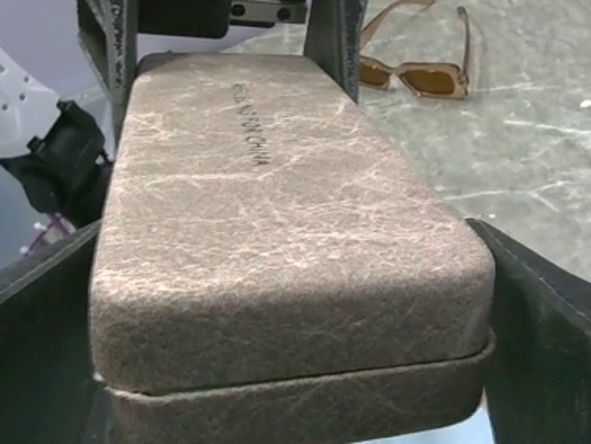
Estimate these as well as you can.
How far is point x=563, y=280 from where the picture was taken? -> Approximately 104 mm.
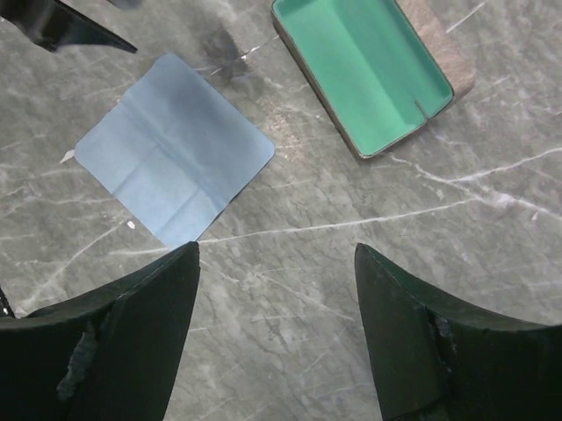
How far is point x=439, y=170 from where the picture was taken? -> Approximately 304 mm.
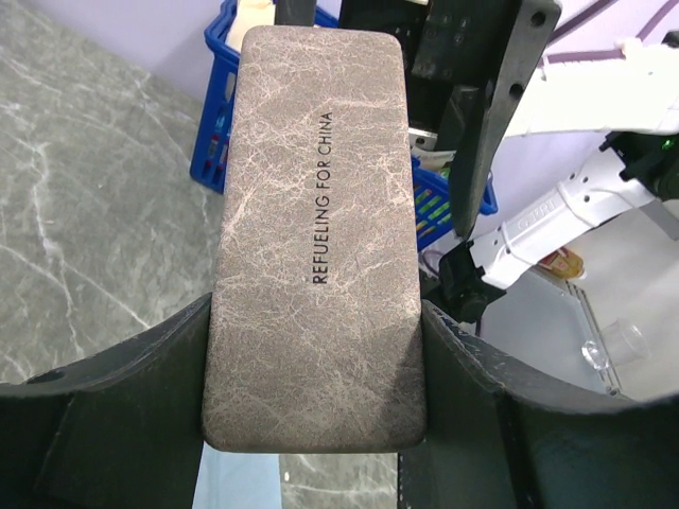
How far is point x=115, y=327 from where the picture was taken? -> Approximately 404 mm.
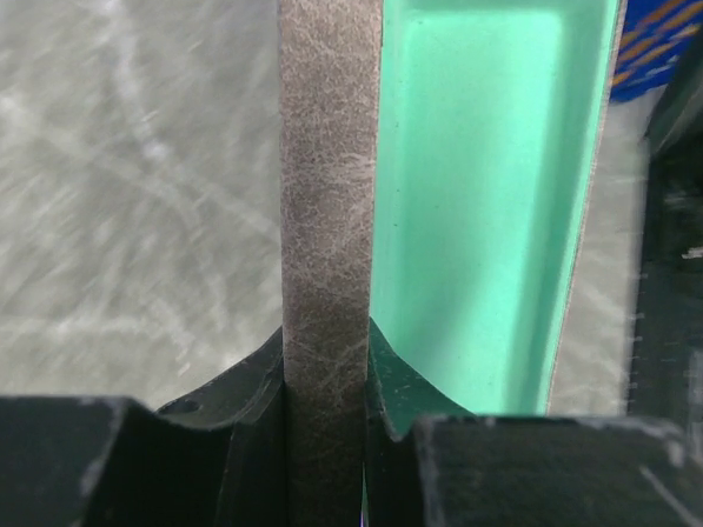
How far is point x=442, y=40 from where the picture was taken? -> Approximately 140 mm.
